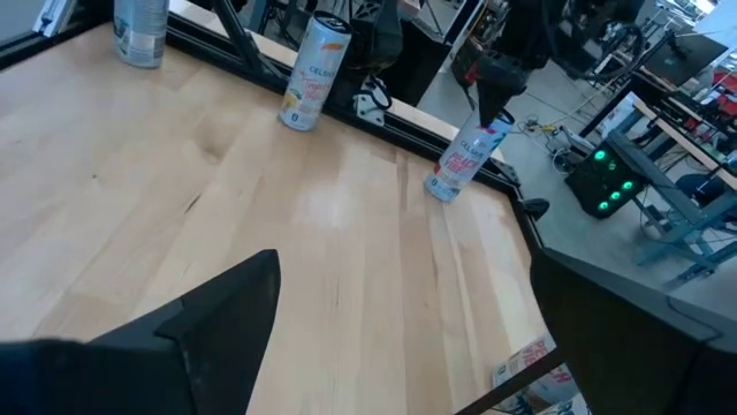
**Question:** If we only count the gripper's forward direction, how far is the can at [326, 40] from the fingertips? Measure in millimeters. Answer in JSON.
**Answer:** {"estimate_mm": 415}

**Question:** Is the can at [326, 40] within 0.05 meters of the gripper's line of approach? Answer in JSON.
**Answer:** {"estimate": false}

